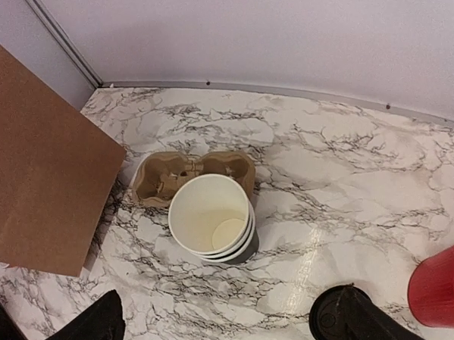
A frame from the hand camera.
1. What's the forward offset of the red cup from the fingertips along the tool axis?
5 cm
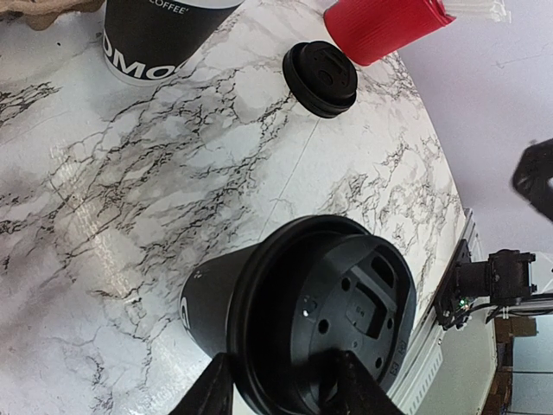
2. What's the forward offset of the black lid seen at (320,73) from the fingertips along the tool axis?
23 cm
